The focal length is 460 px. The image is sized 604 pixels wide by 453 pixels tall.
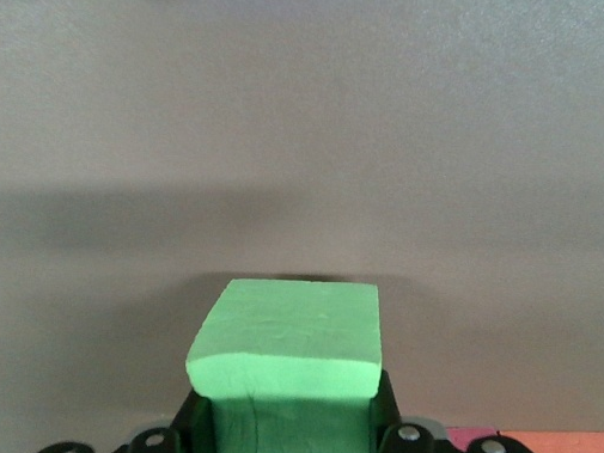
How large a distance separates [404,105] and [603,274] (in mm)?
124

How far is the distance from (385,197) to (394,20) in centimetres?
7.6

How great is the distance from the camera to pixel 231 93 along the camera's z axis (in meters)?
0.203

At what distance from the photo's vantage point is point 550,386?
22.8 centimetres

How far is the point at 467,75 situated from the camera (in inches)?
7.62

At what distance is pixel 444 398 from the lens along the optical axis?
0.767ft

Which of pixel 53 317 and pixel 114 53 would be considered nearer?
pixel 114 53

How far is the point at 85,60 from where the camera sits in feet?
0.671

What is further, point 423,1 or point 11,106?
point 11,106

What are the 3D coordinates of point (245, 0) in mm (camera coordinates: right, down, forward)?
(-23, -95, 193)

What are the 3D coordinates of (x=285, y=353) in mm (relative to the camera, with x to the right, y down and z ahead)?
(-5, 36, 131)

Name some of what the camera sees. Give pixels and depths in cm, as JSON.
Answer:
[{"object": "green block", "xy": [286, 352], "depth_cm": 13.1}]

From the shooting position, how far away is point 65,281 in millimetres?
232

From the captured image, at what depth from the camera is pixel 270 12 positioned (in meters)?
0.194

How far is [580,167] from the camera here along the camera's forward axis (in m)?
0.199

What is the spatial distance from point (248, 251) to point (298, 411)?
0.329ft

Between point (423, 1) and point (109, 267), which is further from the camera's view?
point (109, 267)

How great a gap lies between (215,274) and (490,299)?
13.3 cm
